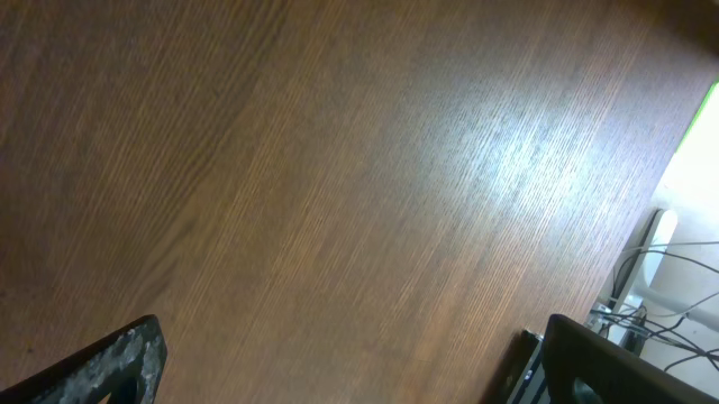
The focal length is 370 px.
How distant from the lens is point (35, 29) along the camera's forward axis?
0.24 meters

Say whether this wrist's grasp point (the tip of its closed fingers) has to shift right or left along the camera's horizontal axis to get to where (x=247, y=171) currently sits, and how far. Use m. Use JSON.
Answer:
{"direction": "left", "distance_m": 0.083}

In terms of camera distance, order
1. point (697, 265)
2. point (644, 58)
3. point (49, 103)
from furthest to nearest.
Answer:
1. point (697, 265)
2. point (644, 58)
3. point (49, 103)

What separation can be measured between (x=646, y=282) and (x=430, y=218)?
4.759 ft

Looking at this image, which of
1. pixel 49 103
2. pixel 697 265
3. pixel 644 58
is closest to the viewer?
pixel 49 103

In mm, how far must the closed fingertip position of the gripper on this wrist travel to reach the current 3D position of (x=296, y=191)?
204

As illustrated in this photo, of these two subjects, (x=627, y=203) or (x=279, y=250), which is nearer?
(x=279, y=250)

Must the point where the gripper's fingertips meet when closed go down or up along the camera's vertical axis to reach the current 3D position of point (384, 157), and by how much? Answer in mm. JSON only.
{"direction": "up", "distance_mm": 70}

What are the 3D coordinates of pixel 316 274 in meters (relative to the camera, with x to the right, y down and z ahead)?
(-0.033, 0.061, 0.303)

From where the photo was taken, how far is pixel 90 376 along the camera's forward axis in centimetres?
6.8

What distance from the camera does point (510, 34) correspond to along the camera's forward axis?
11.94 inches

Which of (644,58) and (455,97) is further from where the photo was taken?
(644,58)

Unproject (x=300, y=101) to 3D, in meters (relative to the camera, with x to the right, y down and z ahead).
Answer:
(-0.043, -0.076, 0.279)

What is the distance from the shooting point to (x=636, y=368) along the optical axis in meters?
0.06

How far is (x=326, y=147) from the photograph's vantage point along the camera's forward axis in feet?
0.95

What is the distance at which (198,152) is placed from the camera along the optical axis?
0.888 feet

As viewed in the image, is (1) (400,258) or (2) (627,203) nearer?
(1) (400,258)

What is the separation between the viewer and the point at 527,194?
33.0cm

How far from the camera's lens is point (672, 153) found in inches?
13.88

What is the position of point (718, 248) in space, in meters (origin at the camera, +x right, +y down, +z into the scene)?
(1.324, 0.175, 1.322)

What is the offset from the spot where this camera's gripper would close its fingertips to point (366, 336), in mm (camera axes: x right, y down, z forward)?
(9, 85, 227)

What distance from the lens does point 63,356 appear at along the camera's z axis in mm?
276

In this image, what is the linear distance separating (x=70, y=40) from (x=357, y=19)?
200 millimetres

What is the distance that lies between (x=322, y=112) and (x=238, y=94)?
6.4 centimetres

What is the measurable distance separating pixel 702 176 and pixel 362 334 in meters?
1.58

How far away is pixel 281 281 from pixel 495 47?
0.26 meters

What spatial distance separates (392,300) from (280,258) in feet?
0.34
